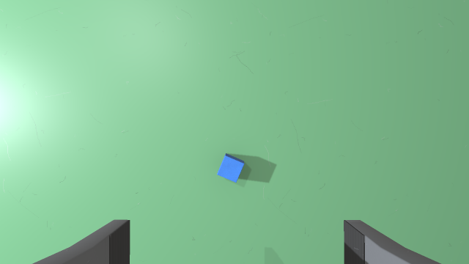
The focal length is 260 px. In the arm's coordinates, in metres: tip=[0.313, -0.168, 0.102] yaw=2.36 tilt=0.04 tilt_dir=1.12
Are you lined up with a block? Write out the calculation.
Block: at (231, 168)
Spot straight below the gripper: (234, 170)
Offset right in the image ≈ -0.004 m
Offset up in the image ≈ 0.003 m
Image right, in the arm's axes = (cos(yaw), sin(yaw)) = (cos(2.36), sin(2.36)) = (-0.710, 0.704)
Image up, in the arm's axes = (-sin(yaw), cos(yaw)) = (-0.704, -0.710)
Move = offset right · image right + offset up · image up = -0.004 · (-0.710, 0.704) + 0.003 · (-0.704, -0.710) = (0.001, -0.005) m
New position = tip + move = (0.313, -0.168) + (0.001, -0.005) = (0.314, -0.173) m
Length of the move = √(0.001² + (-0.005)²) = 0.005 m
Lined up (within 0.02 m)? 0.005 < 0.02, so yes
